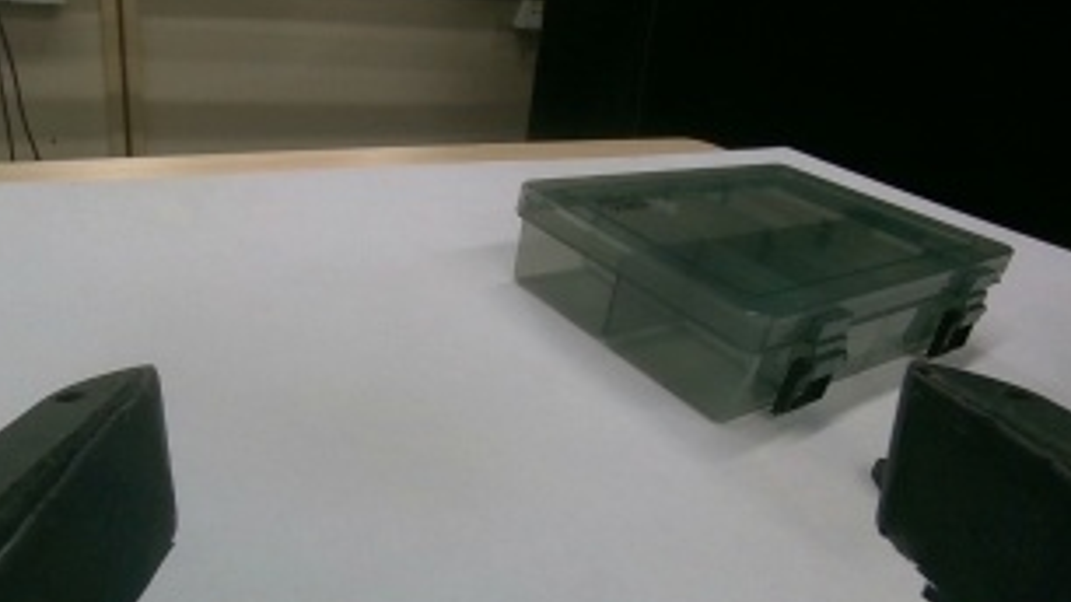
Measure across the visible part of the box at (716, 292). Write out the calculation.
Physical size ≈ 20.6 cm
Endpoints: (541, 300), (999, 281)
Apparent size = √((999 - 541)² + (300 - 281)²) = 458 px
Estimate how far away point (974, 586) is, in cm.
7.8
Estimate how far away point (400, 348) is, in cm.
29.0
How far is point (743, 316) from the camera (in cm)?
25.5
